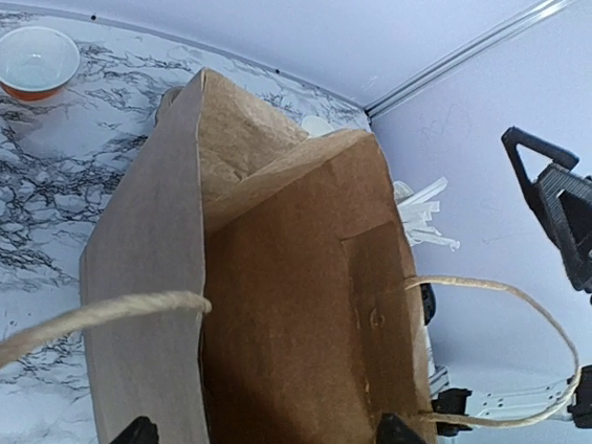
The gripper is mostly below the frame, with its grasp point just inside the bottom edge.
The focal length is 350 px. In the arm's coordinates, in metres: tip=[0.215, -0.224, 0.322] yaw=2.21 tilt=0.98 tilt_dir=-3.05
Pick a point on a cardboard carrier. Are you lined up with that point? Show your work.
Cardboard carrier: at (327, 304)
Spot straight below the gripper: (88, 386)
Offset right in the image ~ 0.103 m
Offset up in the image ~ 0.063 m
Image right, in the arm's axes = (cos(yaw), sin(yaw)) = (cos(2.21), sin(2.21)) = (-0.597, 0.803)
Image up, in the arm's axes = (-sin(yaw), cos(yaw)) = (-0.803, -0.597)
Move = offset right * image right + offset up * image up = 0.103 * (-0.597, 0.803) + 0.063 * (-0.803, -0.597) = (-0.112, 0.045) m
New position = tip + move = (0.215, -0.224) + (-0.112, 0.045) = (0.103, -0.179) m
Distance to move = sqrt((-0.112)**2 + 0.045**2) = 0.121 m
Lined up (within 0.02 m)? 0.121 >= 0.02, so no
